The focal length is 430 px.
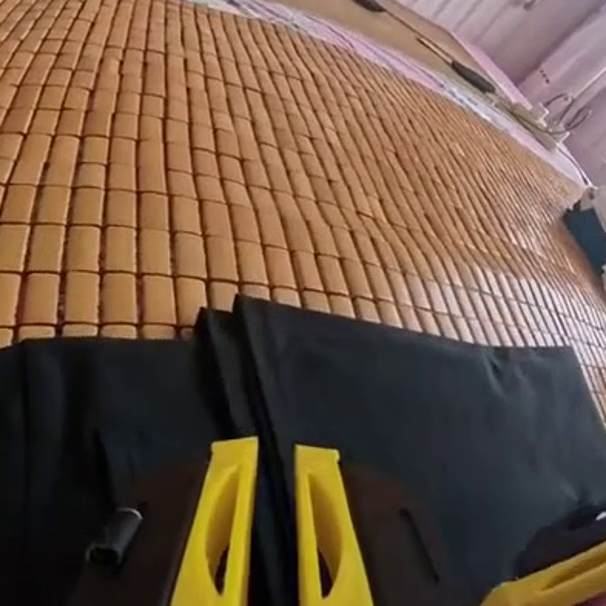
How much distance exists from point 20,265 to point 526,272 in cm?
65.7

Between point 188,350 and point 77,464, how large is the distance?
103 mm

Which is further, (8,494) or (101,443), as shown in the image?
(101,443)

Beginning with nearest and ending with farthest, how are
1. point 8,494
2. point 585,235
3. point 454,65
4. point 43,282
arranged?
point 8,494
point 43,282
point 585,235
point 454,65

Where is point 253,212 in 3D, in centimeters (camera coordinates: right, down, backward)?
(-4.5, -8.7, -41.3)

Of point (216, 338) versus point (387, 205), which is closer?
point (216, 338)

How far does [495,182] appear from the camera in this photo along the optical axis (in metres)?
0.816

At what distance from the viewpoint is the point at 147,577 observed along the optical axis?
6.6 centimetres

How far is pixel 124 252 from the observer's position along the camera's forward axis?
1.031 feet

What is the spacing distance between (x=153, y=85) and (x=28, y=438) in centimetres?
43.9

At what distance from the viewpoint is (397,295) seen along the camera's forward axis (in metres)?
0.436

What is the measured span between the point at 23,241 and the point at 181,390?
17.0cm

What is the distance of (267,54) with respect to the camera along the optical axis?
68.5cm

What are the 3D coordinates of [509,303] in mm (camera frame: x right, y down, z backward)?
(275, -12, -555)

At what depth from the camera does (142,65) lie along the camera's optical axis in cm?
50.6

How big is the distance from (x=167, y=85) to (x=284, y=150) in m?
0.161

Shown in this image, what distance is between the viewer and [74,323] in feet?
0.865

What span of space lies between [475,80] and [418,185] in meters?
0.991

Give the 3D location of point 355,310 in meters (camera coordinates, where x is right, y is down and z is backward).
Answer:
(0.047, 0.006, -0.395)

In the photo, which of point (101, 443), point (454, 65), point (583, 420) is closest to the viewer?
point (101, 443)

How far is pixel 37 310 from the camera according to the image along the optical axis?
0.257 meters

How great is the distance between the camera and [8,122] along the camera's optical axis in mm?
356
